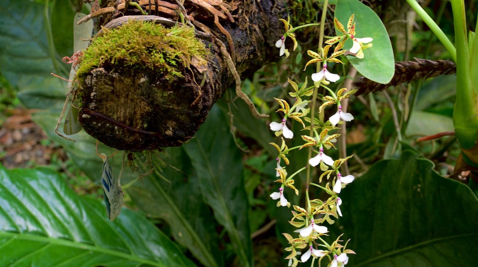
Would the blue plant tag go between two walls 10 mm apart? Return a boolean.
false

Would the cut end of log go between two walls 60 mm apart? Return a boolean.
false

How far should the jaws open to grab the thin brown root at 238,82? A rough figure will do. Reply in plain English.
5 mm wide.

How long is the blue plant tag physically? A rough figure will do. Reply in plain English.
72 mm or so.

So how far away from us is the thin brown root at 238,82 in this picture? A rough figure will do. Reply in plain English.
I'd say 527 mm.

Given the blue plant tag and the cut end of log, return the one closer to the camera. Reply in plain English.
I'd say the cut end of log.

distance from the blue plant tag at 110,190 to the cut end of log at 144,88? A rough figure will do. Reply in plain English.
roughly 138 mm

